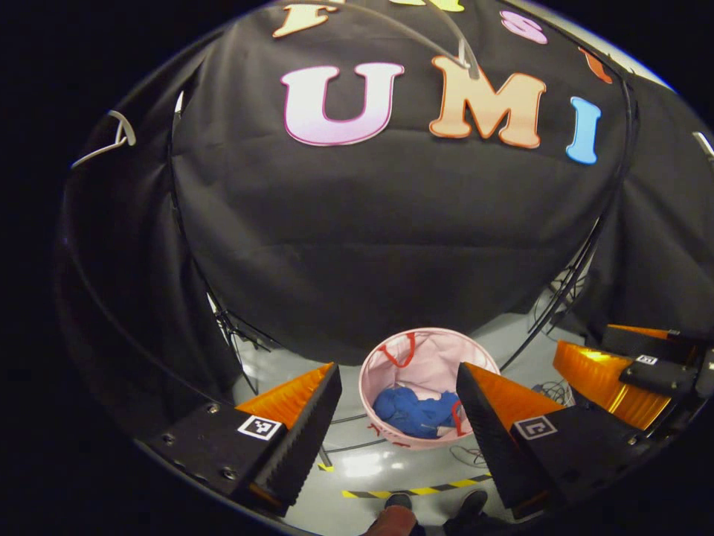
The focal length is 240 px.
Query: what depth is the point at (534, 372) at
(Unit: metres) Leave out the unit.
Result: 0.895
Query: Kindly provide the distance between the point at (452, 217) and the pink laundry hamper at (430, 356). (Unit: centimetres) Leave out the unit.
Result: 49.2
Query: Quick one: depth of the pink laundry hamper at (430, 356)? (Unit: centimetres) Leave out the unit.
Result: 68.4
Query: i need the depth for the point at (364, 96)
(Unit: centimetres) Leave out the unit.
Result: 42.4
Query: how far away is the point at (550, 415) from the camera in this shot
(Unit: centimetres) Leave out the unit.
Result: 5.6
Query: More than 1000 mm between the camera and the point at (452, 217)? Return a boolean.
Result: false
